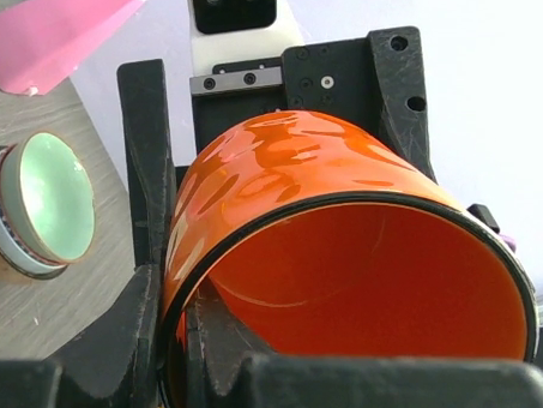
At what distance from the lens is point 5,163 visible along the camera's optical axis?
0.392 m

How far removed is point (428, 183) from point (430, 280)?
1.49 inches

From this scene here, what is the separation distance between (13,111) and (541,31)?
0.698 m

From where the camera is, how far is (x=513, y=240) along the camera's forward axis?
846mm

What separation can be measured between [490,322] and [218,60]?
0.601ft

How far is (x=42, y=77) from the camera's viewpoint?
0.606 m

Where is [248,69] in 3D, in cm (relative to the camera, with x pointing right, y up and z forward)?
(-1.2, 6.8, 26.3)

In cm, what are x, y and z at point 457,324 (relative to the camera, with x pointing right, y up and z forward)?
(4.8, -3.2, 14.5)

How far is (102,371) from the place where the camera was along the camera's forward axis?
6.9cm

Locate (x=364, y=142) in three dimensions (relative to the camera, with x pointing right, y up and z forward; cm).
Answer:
(2.4, 1.6, 14.5)

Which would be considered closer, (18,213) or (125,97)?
(125,97)

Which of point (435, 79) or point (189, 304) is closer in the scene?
point (189, 304)

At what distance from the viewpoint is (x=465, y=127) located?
800mm

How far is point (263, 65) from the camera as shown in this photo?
26.3 centimetres

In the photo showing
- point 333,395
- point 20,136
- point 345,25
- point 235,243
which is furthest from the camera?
point 345,25

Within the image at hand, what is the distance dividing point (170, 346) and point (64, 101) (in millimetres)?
700

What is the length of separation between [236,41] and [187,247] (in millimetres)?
174

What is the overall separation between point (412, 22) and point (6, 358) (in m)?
0.666

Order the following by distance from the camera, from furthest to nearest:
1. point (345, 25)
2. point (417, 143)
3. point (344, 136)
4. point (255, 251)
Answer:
point (345, 25) → point (417, 143) → point (255, 251) → point (344, 136)

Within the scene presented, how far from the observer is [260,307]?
0.169 metres

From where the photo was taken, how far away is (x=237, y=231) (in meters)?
0.108

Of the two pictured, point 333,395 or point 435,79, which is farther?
point 435,79

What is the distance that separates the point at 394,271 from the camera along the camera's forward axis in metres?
0.163
